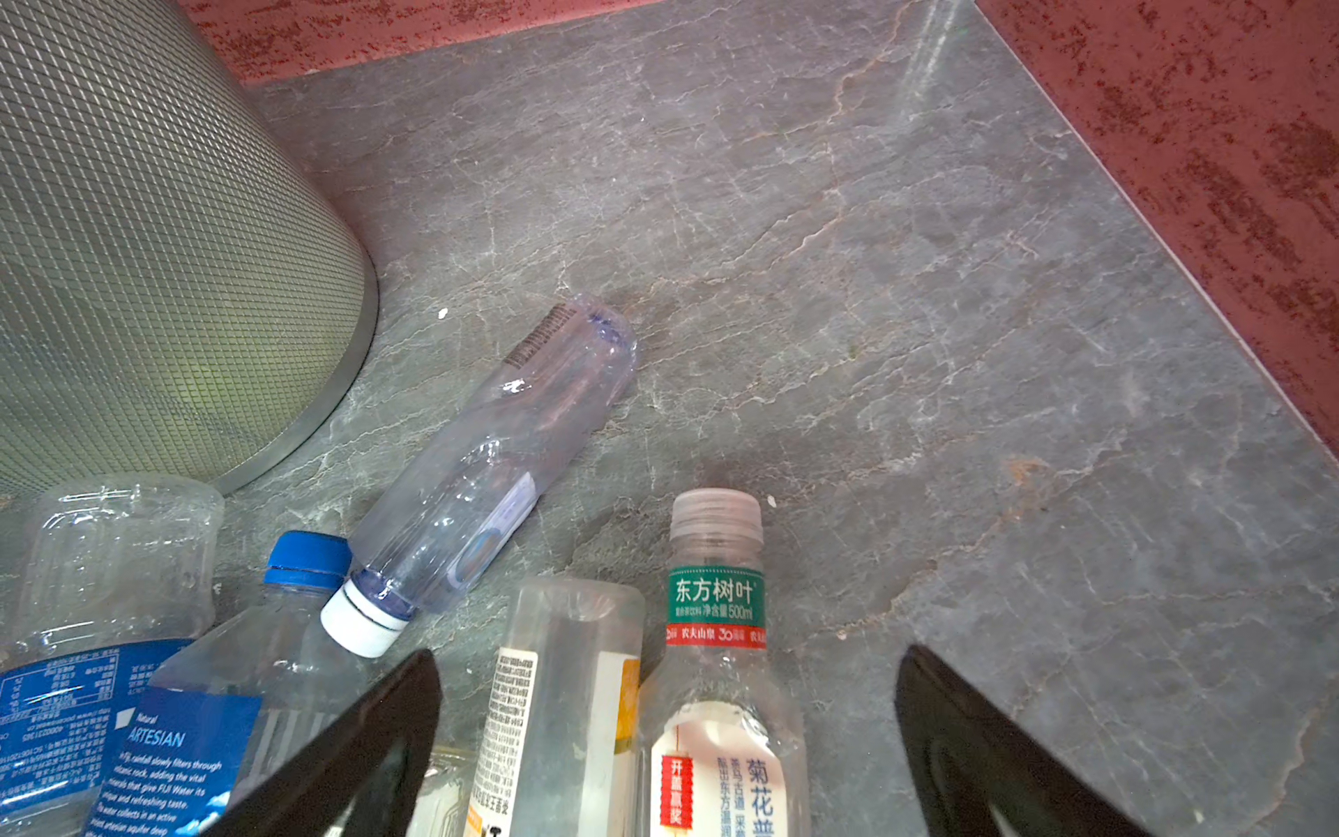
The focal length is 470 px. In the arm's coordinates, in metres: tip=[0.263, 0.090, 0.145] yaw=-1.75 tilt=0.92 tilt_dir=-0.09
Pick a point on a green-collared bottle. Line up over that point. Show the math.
Green-collared bottle: at (718, 602)
Spot straight below the gripper: (685, 661)
Error right in the picture ≈ 0.014 m
Error up in the picture ≈ 0.019 m
Picture right, in the arm's axes = (cos(yaw), sin(yaw)) = (cos(-1.75), sin(-1.75)) = (-0.178, -0.984)
Picture up, in the arm's axes = (-sin(yaw), cos(yaw)) = (0.984, -0.178)
Move = error right · picture right + error up · picture up = 0.014 · (-0.178, -0.984) + 0.019 · (0.984, -0.178) = (0.016, -0.017) m
New position = tip + move = (0.263, 0.090) + (0.016, -0.017) = (0.279, 0.073) m
Length of the move = √(0.016² + (-0.017)²) = 0.023 m
Lined up before moving (within 0.02 m)? 0.023 ≥ 0.02, so no
